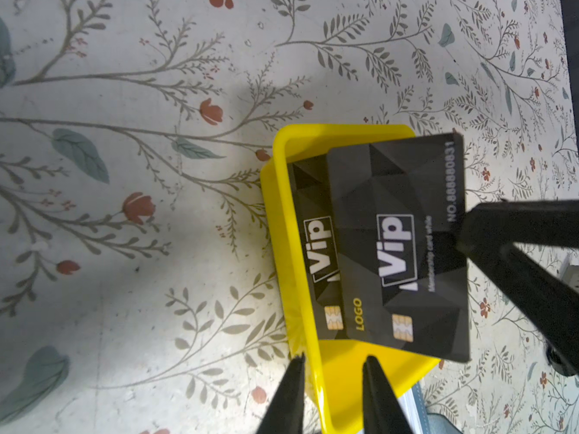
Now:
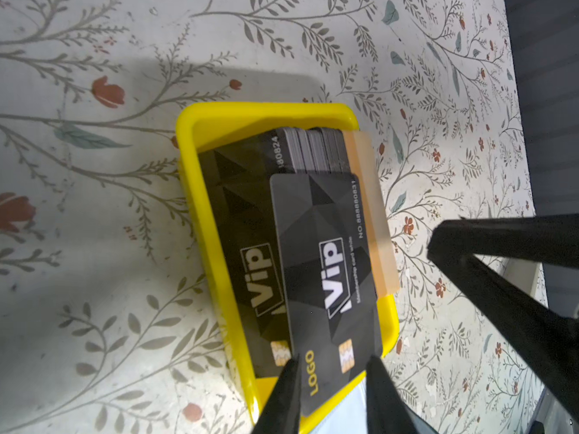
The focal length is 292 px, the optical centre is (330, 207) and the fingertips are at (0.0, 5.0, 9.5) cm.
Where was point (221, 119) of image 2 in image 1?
[306, 138]
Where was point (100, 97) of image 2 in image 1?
[205, 115]
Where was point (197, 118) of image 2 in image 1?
[290, 135]
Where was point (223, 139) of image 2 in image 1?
[301, 154]
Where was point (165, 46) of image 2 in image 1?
[255, 72]
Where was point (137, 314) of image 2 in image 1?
[221, 302]
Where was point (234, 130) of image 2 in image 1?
[313, 147]
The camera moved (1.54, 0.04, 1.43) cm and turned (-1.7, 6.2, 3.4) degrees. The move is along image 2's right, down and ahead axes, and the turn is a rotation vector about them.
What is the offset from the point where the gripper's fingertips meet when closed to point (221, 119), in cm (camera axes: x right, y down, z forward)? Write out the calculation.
Match in image 1: (306, 138)
Lens distortion: small
Corrected for the turn = (306, 138) rotated by (1.7, -6.2, -3.4) degrees = (269, 130)
Shift in x = 269 - 221 = 48 px
Pixels from centre = 269 - 330 = -61 px
Depth = (focal length * move right - pixels from centre * move ahead) / shift = (292 * 1.54 - (-61) * 1.43) / 48 = (449.68 - (-87.23)) / 48 = 536.91 / 48 = 11.2 cm
Right of the camera ~ -4.2 cm
Down from the camera ~ -3.2 cm
From the fingertips = (right, down, depth) - fingertips = (-4.2, -3.2, 11.2) - (0.0, 5.0, 9.5) = (-4.2, -8.2, 1.7) cm
If I closed now, would that point be between the fingertips? no
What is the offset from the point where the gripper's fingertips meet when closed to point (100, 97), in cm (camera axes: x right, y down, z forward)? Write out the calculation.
Match in image 1: (205, 115)
Lens distortion: small
Corrected for the turn = (205, 115) rotated by (1.7, -6.2, -3.4) degrees = (158, 109)
Shift in x = 158 - 100 = 58 px
Pixels from centre = 158 - 330 = -172 px
Depth = (focal length * move right - pixels from centre * move ahead) / shift = (292 * 1.54 - (-172) * 1.43) / 58 = (449.68 - (-245.96)) / 58 = 695.64 / 58 = 12.0 cm
Right of the camera ~ -9.5 cm
Down from the camera ~ -4.3 cm
From the fingertips = (right, down, depth) - fingertips = (-9.5, -4.3, 12.0) - (0.0, 5.0, 9.5) = (-9.5, -9.3, 2.5) cm
If I closed now, would that point be between the fingertips? no
